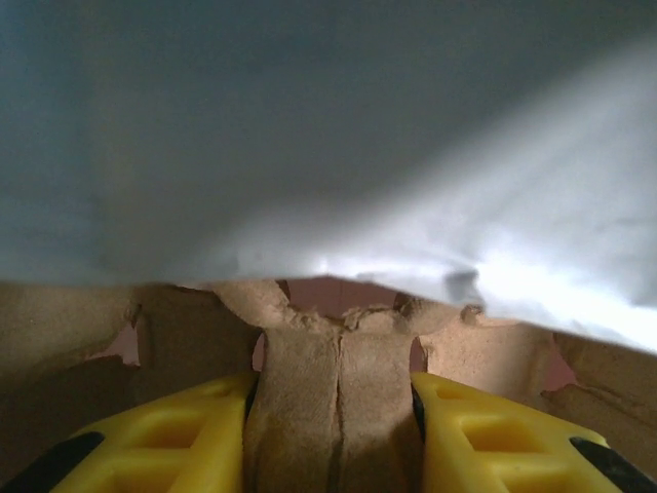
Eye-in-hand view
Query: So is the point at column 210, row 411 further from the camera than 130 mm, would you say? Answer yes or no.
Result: no
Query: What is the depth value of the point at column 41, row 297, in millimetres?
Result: approximately 88 mm
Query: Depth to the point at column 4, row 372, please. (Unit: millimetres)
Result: approximately 85 mm
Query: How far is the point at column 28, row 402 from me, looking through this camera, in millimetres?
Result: approximately 90 mm
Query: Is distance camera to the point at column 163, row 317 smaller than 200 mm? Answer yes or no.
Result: yes
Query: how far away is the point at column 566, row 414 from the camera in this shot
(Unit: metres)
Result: approximately 0.112 m
